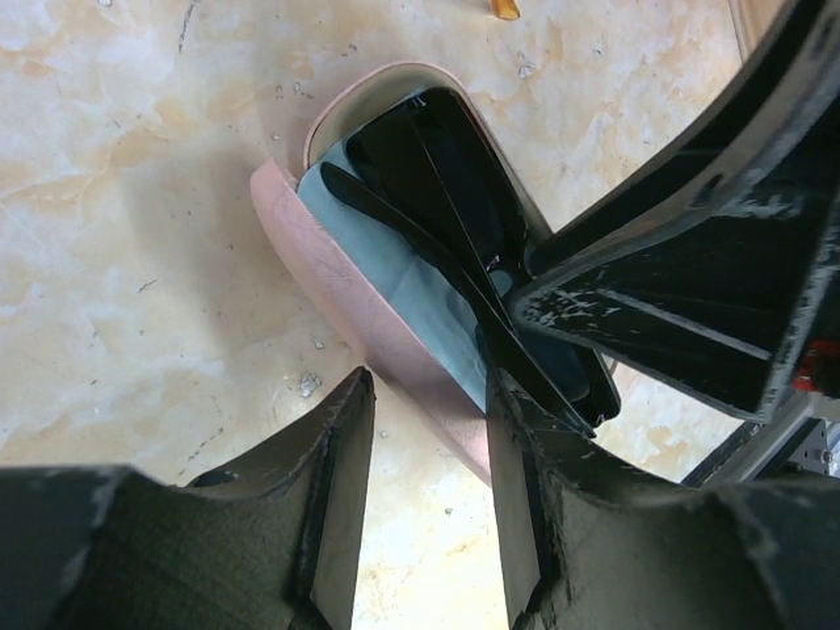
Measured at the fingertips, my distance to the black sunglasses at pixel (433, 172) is 6.5 cm.
